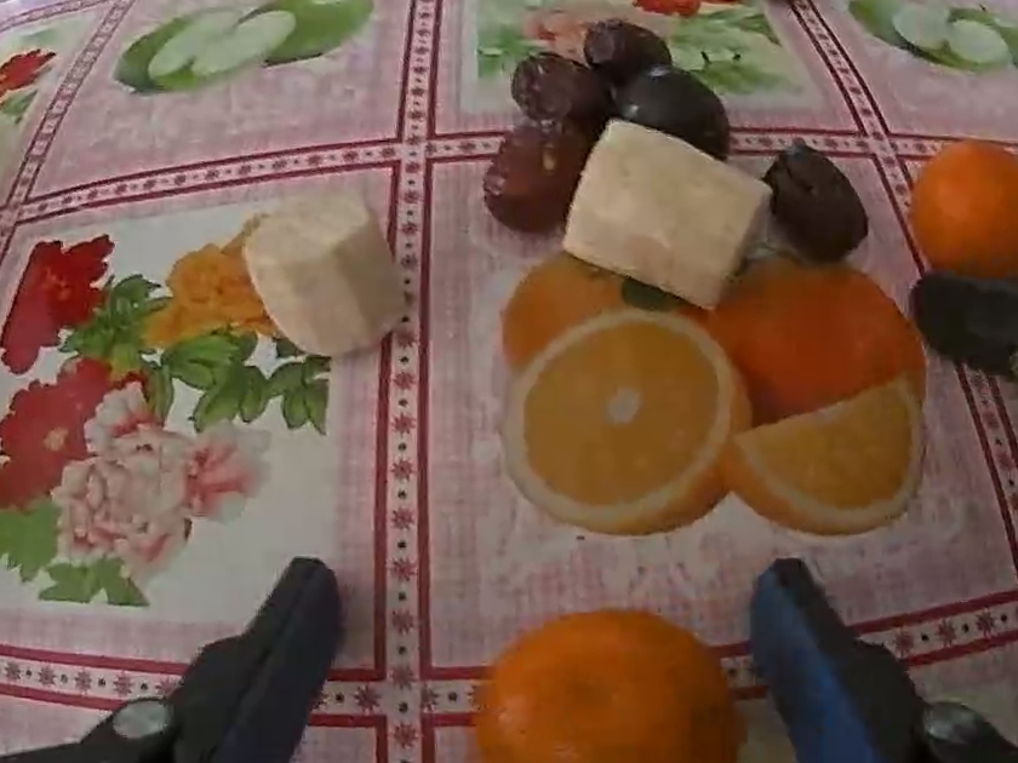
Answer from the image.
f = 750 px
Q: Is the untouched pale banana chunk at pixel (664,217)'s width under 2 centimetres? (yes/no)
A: No
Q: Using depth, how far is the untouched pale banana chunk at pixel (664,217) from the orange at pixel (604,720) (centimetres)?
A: My estimate is 8.7 centimetres.
